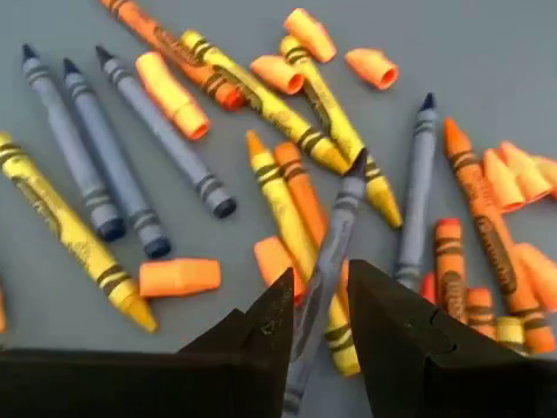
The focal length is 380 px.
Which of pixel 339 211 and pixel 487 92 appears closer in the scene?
pixel 339 211

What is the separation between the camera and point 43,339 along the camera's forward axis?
114 mm

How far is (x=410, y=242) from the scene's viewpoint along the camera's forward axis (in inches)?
5.11

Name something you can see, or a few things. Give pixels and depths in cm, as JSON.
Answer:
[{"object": "blue-gray crayon", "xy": [329, 250], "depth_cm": 12.3}]

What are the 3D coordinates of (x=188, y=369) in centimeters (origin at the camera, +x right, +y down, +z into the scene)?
(-0.8, 1.4, 3.4)

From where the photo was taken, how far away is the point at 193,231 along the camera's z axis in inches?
5.21

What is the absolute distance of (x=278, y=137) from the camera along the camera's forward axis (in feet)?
0.49

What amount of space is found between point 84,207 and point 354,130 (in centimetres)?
10.6

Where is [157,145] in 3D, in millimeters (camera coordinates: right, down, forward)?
(-46, -24, 144)

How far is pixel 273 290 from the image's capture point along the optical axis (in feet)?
0.27

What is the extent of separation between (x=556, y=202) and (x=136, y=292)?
0.16m

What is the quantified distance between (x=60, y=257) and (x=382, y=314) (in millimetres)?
106

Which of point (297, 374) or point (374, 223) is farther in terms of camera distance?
point (374, 223)

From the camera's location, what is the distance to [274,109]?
0.488 ft

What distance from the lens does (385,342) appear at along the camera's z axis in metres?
0.07

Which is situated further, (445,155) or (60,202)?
(445,155)

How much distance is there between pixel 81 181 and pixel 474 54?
0.589 feet

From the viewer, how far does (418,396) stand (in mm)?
61
